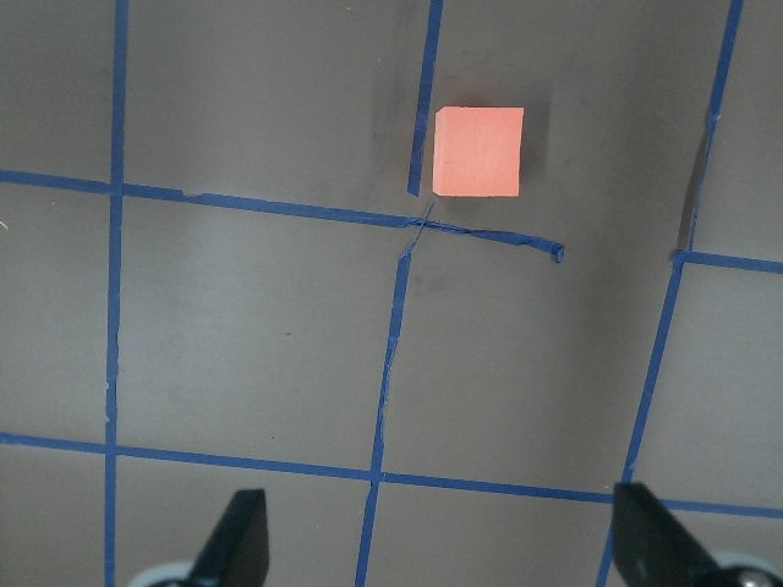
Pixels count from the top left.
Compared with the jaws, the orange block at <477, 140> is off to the right.
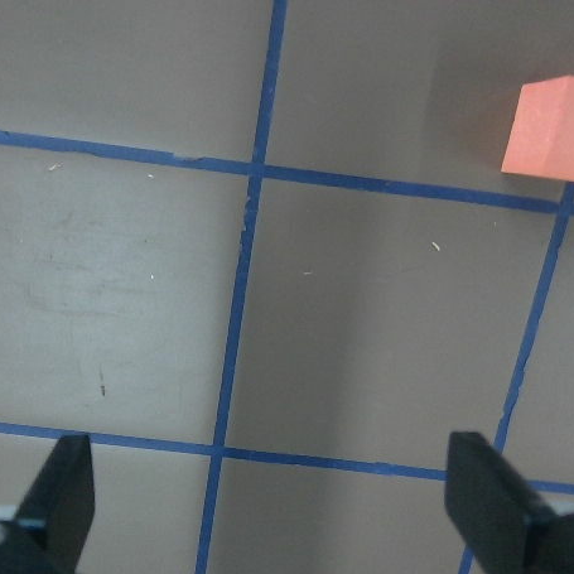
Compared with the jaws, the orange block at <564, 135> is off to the right.
